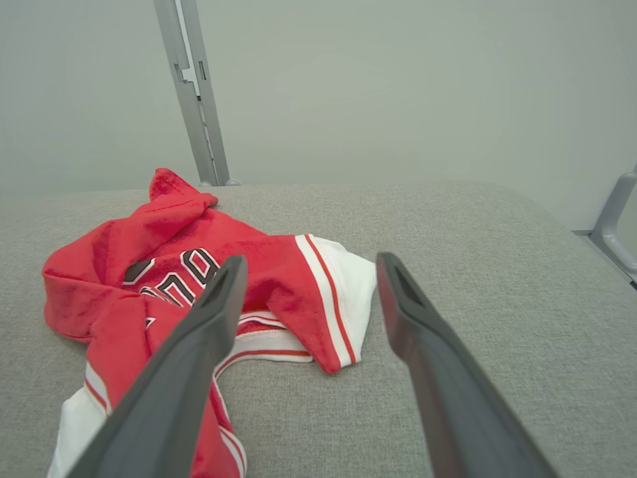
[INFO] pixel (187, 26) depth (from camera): 0.613 m
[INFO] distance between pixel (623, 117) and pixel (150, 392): 0.999 m
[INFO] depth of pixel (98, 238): 0.272 m
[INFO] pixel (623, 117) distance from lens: 0.718 m
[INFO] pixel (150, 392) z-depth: 0.060 m
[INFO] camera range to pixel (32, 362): 0.226 m
